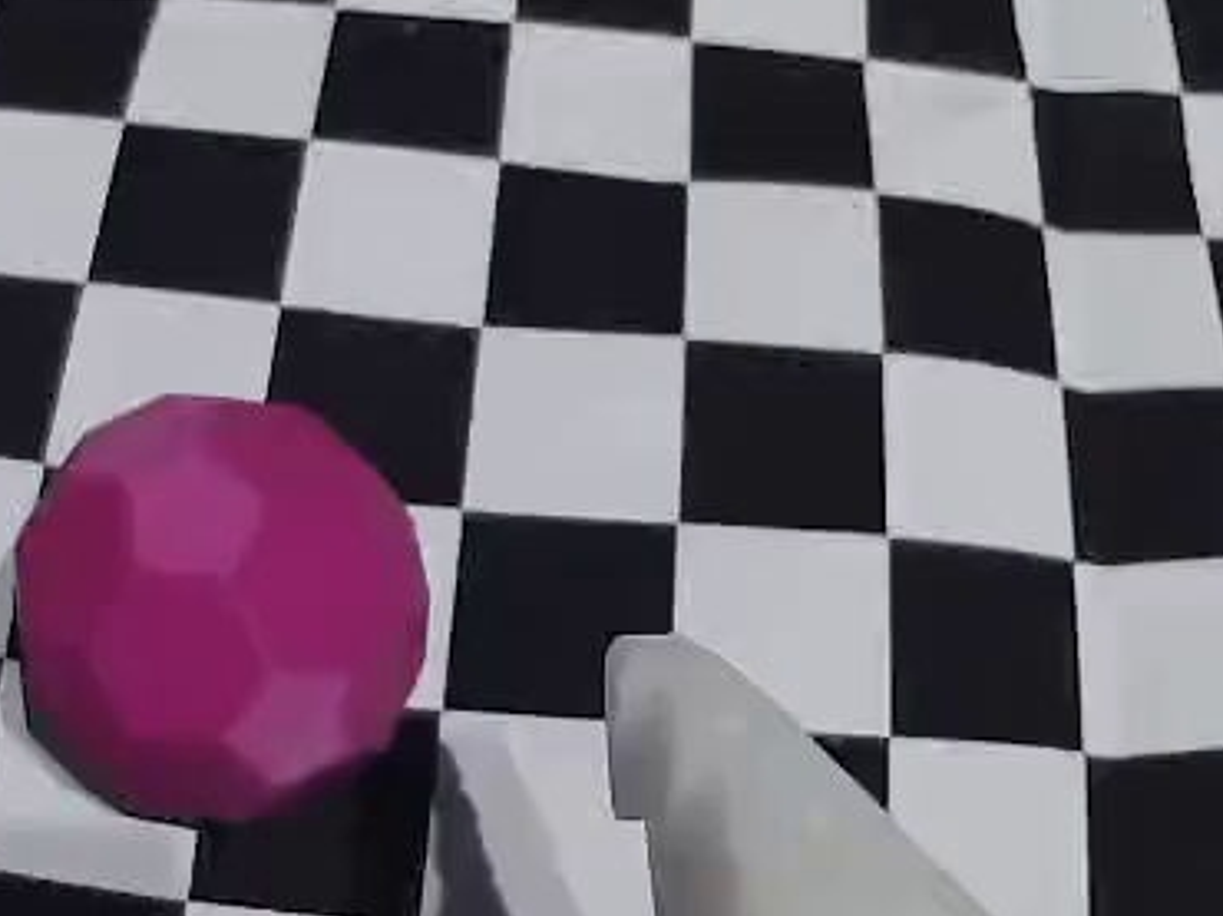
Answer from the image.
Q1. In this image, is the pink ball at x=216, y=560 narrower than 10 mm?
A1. no

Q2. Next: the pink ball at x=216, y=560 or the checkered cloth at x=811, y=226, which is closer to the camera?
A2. the pink ball

